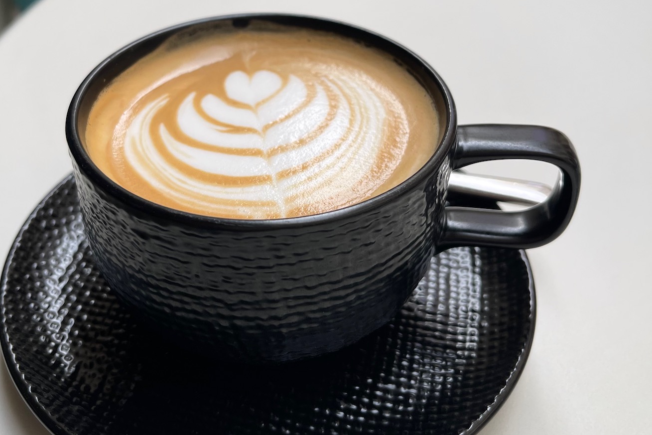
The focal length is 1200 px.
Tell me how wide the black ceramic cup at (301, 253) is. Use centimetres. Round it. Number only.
9
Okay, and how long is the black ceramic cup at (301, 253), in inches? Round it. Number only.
5
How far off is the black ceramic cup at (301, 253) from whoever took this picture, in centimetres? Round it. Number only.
29
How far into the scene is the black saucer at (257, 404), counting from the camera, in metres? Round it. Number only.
0.31
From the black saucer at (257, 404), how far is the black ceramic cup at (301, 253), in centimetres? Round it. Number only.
5
